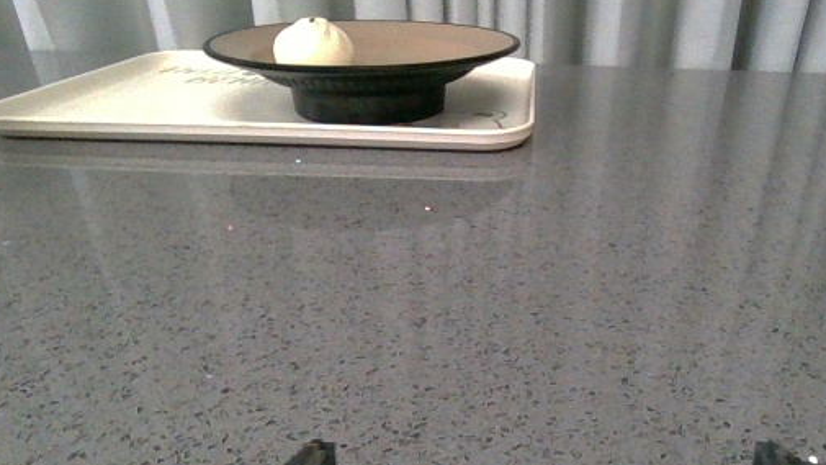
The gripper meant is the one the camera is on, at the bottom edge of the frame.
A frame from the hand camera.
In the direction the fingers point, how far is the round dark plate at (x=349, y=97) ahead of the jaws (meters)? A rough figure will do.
0.37
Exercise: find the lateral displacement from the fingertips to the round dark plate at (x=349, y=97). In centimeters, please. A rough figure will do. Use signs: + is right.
-10
